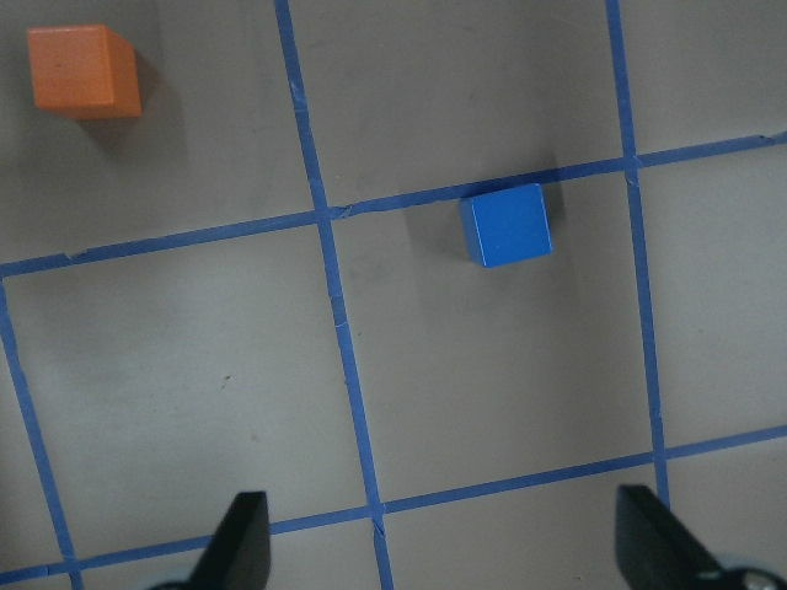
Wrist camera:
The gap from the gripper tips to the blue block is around 25.9 centimeters.
